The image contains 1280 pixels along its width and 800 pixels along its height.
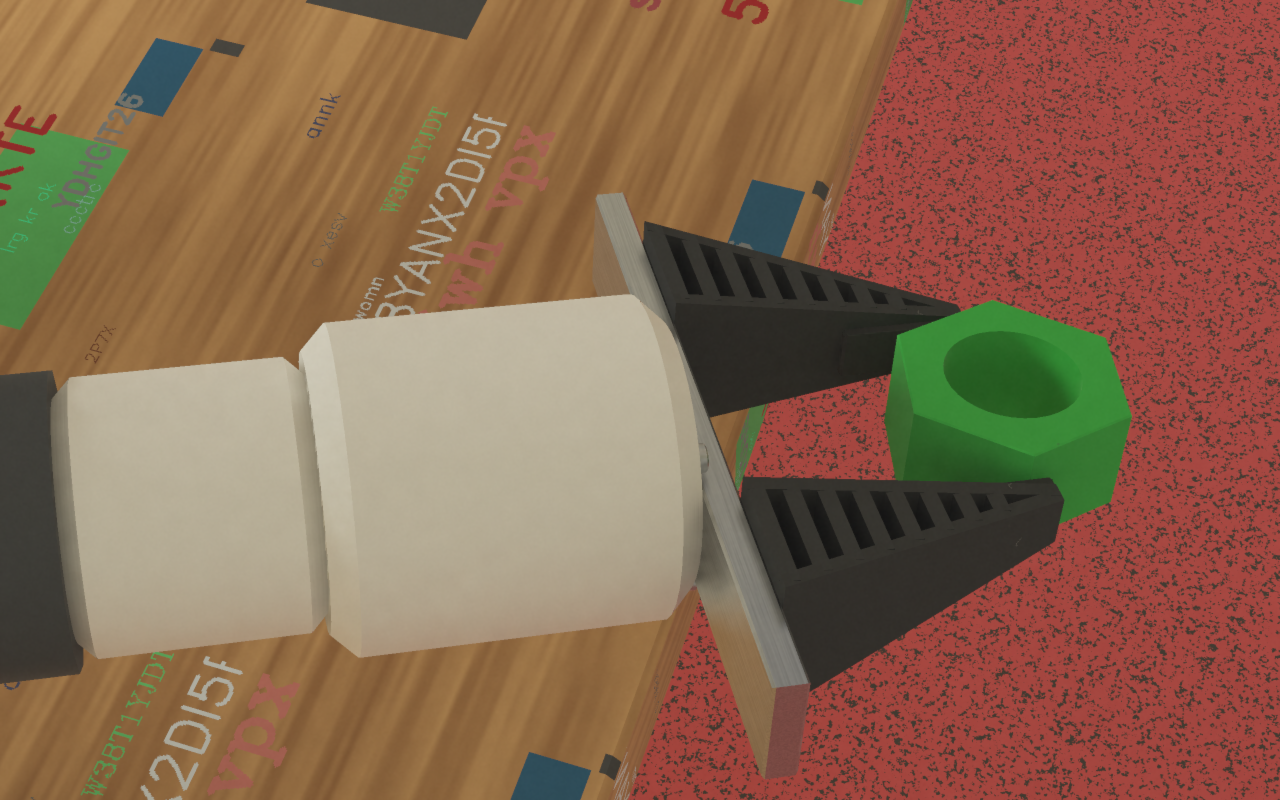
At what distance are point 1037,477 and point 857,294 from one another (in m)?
0.054

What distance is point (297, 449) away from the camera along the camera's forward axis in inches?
13.52

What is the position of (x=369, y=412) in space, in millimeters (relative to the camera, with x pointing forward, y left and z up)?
(342, 43, -2)

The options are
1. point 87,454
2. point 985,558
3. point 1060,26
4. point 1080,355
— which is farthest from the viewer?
point 1060,26

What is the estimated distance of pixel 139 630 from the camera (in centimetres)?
34.5

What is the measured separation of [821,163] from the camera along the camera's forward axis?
57.1 centimetres

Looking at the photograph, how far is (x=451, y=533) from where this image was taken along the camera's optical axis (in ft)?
1.124

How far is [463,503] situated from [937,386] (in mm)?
91

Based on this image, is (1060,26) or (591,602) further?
(1060,26)

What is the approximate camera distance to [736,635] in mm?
342

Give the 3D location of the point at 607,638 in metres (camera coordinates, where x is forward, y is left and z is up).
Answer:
(0.491, 0.007, -0.054)

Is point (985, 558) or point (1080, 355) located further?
point (1080, 355)

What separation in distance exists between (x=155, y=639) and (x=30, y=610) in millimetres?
22

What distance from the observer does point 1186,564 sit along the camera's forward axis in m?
1.234

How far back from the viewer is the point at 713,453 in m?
0.363

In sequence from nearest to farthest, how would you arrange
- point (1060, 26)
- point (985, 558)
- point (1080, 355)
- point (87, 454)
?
point (87, 454) → point (985, 558) → point (1080, 355) → point (1060, 26)

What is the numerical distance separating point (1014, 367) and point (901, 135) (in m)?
1.044

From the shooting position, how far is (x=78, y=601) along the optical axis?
0.340 metres

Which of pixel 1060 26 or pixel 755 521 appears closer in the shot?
pixel 755 521

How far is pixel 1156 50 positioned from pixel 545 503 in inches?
47.35

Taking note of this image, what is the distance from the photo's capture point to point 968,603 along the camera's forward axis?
4.007ft

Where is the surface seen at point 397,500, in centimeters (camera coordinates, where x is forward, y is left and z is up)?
(34.0, 3.8, -1.6)

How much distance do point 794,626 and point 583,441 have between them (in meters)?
0.045
